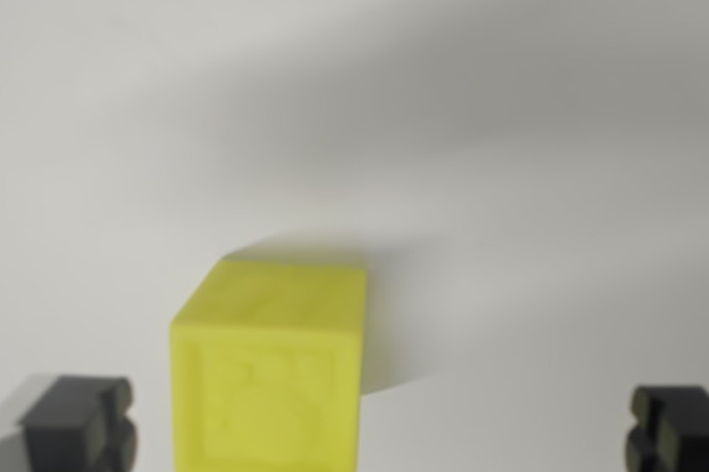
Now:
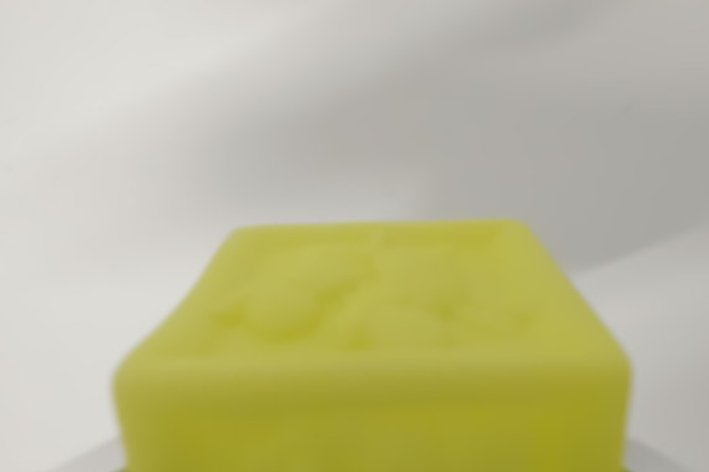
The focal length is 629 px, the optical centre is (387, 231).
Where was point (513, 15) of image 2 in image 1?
[397, 169]
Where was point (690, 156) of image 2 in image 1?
[532, 286]
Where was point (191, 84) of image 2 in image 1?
[138, 198]
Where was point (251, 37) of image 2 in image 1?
[188, 168]
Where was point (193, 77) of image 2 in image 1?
[140, 194]
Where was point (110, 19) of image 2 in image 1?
[76, 145]
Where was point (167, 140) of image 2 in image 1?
[116, 239]
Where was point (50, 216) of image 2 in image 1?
[17, 290]
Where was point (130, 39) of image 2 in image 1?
[91, 161]
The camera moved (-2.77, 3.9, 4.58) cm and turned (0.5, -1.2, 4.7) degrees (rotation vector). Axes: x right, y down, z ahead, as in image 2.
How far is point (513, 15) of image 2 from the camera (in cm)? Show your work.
In image 1: (397, 169)
Lens distortion: small
With the camera's turn undone = (397, 169) rotated by (-0.5, 1.2, -4.7) degrees = (405, 173)
Parallax in y = 173 - 15 = 158 px
Pixels from centre = 173 - 231 = -58 px
Depth = (focal length * move down - pixels from centre * move ahead) / parallax = (629 * 3.9 - (-58) * 4.58) / 158 = (2453.1 - (-265.64)) / 158 = 2718.74 / 158 = 17.2 cm
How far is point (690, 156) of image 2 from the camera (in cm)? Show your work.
In image 1: (532, 286)
Lens distortion: small
With the camera's turn undone = (532, 286) rotated by (-0.5, 1.2, -4.7) degrees = (550, 279)
Parallax in x = 550 - 690 = -140 px
Pixels from centre = 550 - 387 = 163 px
Depth = (focal length * move right - pixels from centre * move ahead) / parallax = (629 * (-2.77) - 163 * 4.58) / (-140) = (-1742.33 - 746.54) / (-140) = -2488.87 / (-140) = 17.8 cm
